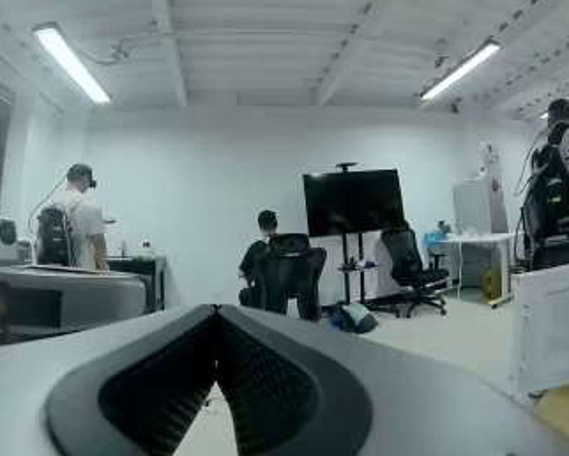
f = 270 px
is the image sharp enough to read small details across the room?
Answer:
No, the image is soft and low resolution, so small details in the background are blurry.
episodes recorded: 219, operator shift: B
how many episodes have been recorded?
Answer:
219 episodes have been recorded.
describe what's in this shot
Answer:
A wide-angle view past a dark gripper into a white-walled room with a seated person, two standing people wearing backpacks, a screen on a stand, office chairs and desks.
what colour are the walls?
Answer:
White
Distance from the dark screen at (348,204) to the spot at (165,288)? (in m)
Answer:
That's roughly 2.37 m.
